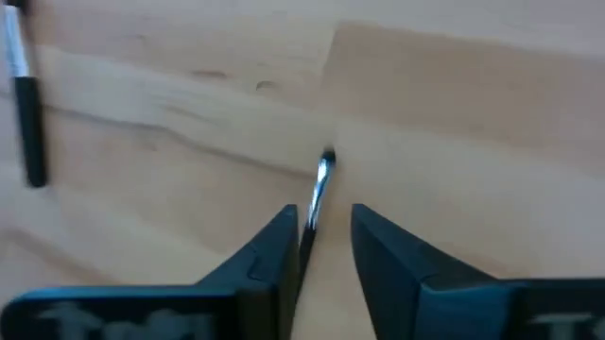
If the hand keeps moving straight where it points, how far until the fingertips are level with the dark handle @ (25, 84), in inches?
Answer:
4.4 inches
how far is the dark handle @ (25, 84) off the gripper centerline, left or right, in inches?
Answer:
7.6 inches to the left
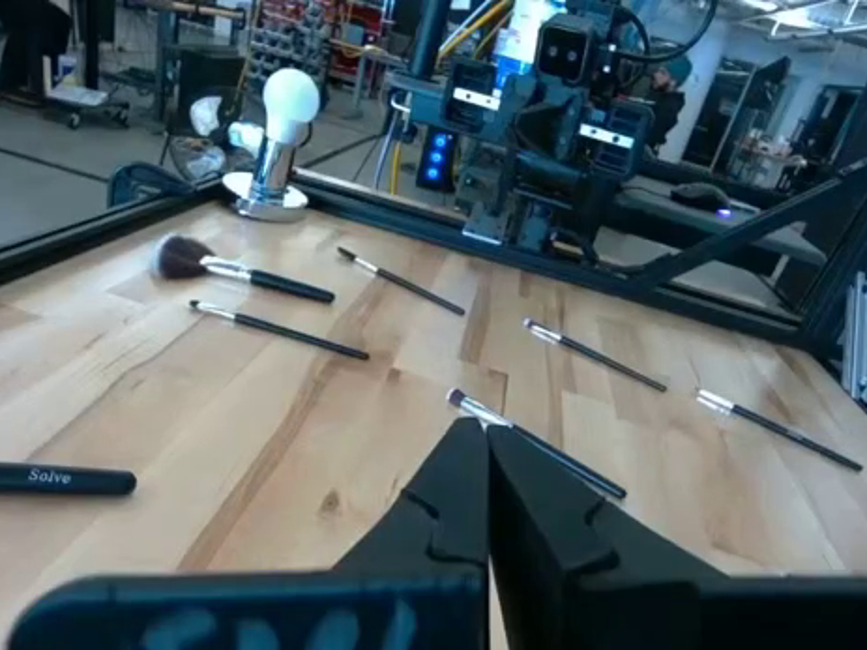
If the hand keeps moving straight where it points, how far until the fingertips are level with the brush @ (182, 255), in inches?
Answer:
11.0 inches
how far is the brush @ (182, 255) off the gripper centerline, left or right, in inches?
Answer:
6.7 inches to the left
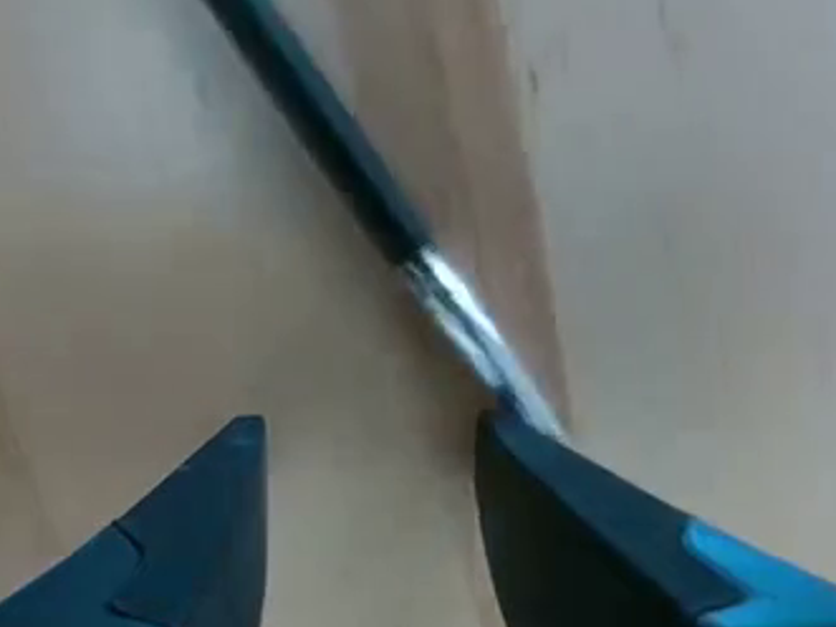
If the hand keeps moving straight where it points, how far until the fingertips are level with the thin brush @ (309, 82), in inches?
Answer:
0.3 inches
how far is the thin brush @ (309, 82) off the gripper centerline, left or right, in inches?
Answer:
0.4 inches to the left
